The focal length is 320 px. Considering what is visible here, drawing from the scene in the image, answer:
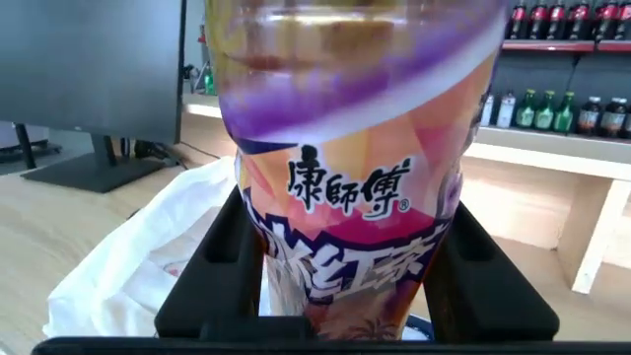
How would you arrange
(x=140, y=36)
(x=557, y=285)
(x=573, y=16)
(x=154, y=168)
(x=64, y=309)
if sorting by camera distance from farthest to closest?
(x=573, y=16) → (x=154, y=168) → (x=140, y=36) → (x=557, y=285) → (x=64, y=309)

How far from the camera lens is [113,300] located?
346 mm

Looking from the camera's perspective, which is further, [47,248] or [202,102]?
[202,102]

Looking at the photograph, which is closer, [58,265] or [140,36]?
[58,265]

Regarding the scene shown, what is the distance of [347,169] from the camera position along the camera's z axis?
0.211 ft

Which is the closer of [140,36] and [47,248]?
[47,248]

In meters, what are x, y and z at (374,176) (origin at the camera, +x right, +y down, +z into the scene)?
(0.012, -0.001, 0.065)

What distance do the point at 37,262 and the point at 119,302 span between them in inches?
8.07

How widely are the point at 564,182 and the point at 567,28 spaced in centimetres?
151.6

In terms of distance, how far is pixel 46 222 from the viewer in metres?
0.548

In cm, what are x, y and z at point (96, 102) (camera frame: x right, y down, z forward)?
(-47.9, -17.0, 69.8)

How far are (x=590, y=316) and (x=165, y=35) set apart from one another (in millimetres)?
793

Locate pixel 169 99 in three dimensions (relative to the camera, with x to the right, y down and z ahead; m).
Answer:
(-0.290, -0.159, 0.634)

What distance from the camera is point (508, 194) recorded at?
519 mm

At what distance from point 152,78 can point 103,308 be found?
1.544 feet

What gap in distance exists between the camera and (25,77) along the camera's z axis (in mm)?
728

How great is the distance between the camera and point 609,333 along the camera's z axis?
1.162 ft

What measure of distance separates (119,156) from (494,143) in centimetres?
85.5

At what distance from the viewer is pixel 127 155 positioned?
842 millimetres

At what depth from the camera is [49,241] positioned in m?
0.497

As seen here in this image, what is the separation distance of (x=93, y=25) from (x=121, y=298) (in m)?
0.602

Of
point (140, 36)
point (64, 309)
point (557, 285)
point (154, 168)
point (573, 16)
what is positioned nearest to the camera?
point (64, 309)

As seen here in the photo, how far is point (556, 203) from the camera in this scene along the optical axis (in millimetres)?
490
